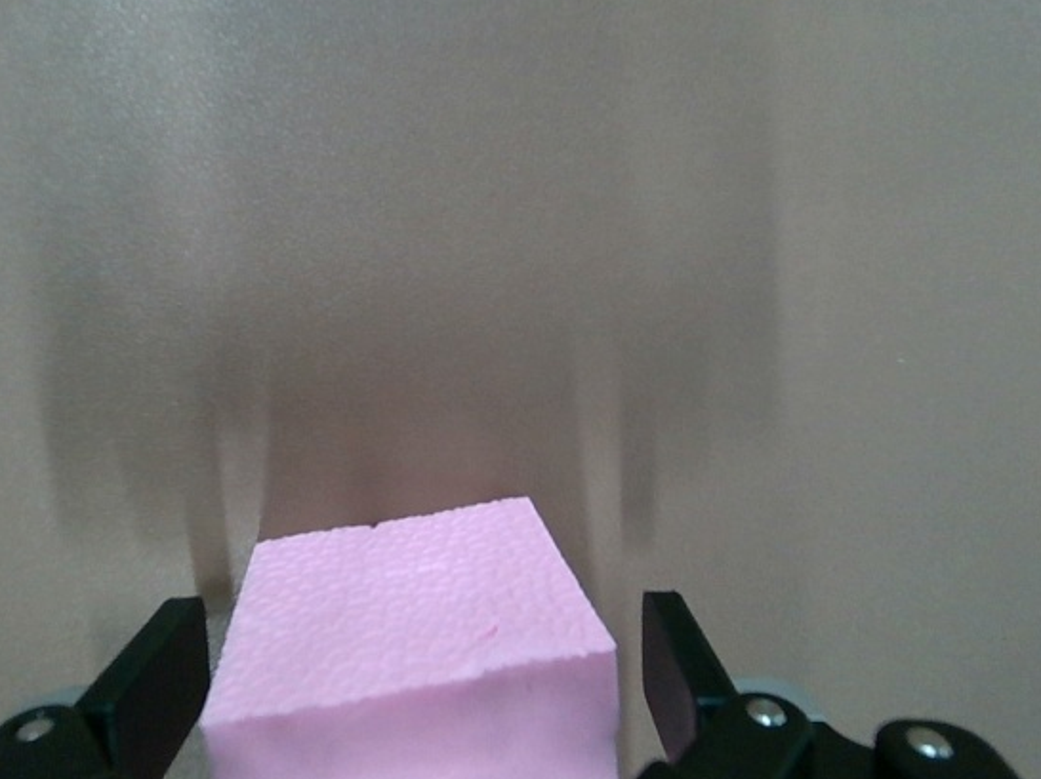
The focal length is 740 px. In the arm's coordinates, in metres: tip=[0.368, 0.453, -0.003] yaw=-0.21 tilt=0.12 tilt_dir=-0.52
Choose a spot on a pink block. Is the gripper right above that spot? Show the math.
Pink block: at (424, 654)
Going straight down, the gripper lands at: (423, 599)
Offset right in the image ~ -0.003 m
Offset up in the image ~ 0.019 m (as if seen from straight overhead; perspective puts the point's pixel below the landing spot)
Image right, in the arm's axes = (cos(yaw), sin(yaw)) = (cos(-0.21), sin(-0.21)) = (0.978, -0.208)
Image up, in the arm's axes = (-sin(yaw), cos(yaw)) = (0.208, 0.978)
Move = offset right * image right + offset up * image up = -0.003 * (0.978, -0.208) + 0.019 * (0.208, 0.978) = (0.001, 0.019) m
Goal = tip + move = (0.368, 0.453) + (0.001, 0.019) = (0.369, 0.472) m
Distance to move = sqrt(0.001**2 + 0.019**2) = 0.019 m
Lined up (within 0.02 m)? 0.019 < 0.02, so yes
